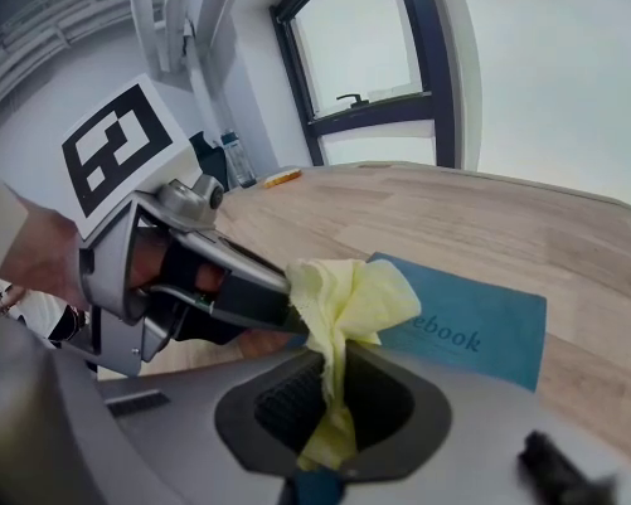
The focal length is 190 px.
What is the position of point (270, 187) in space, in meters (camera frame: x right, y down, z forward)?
(-0.160, -0.226, 0.638)

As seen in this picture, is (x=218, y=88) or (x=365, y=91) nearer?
(x=365, y=91)

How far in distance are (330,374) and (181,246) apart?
0.100 m

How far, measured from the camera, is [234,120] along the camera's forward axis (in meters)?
1.430

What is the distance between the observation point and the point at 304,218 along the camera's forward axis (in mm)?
327

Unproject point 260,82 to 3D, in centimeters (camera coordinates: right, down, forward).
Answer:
(-36.4, -102.2, 91.0)

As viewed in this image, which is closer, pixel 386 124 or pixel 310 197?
pixel 310 197

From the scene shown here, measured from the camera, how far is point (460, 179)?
28.2 centimetres

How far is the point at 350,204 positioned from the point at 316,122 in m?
1.059

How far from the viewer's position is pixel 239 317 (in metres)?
0.095

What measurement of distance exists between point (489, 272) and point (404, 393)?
14.1 cm

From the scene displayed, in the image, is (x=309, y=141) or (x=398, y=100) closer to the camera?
(x=398, y=100)

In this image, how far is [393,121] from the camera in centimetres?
68.4

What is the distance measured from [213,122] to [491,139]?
1921mm

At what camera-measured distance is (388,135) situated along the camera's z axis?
76.6cm

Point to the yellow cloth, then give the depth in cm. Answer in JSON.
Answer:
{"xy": [346, 299], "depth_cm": 10.8}

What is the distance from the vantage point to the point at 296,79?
0.960 metres

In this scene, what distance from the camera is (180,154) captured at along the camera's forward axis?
72mm
